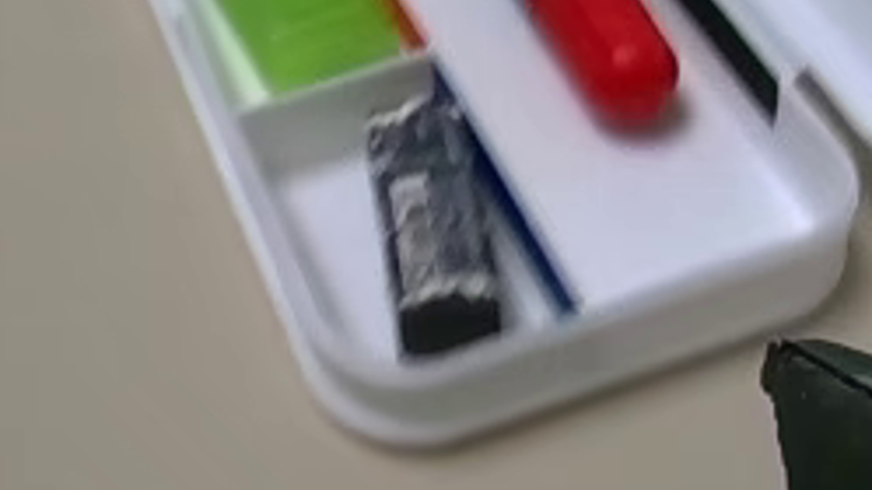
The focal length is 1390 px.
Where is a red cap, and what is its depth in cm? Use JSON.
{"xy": [593, 19], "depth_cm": 23.1}
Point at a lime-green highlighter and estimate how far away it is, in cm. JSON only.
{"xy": [306, 15], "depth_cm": 24.6}
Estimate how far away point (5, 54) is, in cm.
26.4
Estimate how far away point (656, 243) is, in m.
0.213
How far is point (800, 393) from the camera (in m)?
0.114
